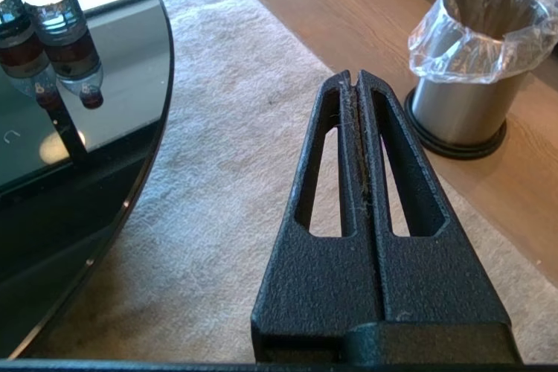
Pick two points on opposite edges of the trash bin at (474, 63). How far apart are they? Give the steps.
Actual size ≈ 22.4 cm
Opposite edges: (414, 30), (518, 88)
Size in pixels = √((518 − 414)² + (88 − 30)²) = 119 px
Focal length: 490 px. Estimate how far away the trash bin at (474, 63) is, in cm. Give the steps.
Depth = focal length × actual size / size in pixels = 490 × 22.4 / 119 = 92.2 cm
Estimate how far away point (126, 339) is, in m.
0.77
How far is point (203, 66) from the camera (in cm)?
119.8
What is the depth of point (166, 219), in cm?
91.3
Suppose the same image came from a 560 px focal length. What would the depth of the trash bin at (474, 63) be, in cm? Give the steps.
Depth = focal length × actual size / size in pixels = 560 × 22.4 / 119 = 105.4 cm
